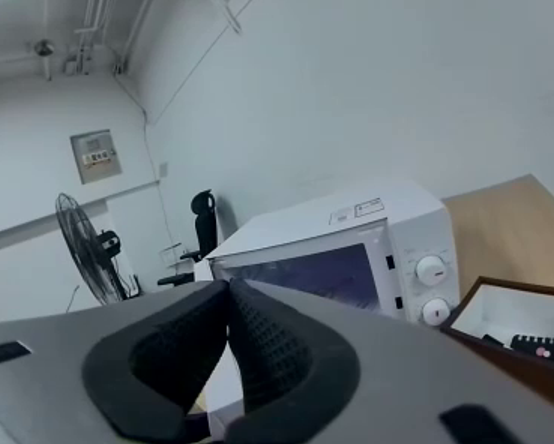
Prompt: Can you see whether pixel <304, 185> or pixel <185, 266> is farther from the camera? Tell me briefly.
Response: Pixel <185, 266>, I'd say.

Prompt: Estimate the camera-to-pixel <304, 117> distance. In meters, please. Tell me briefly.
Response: That's 1.2 metres.

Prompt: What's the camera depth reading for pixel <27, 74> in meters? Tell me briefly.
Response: 1.3 metres or so.

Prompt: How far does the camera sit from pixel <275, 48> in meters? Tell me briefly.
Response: Depth: 1.1 metres.

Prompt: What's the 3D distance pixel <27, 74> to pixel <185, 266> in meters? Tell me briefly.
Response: Best guess: 3.1 metres.

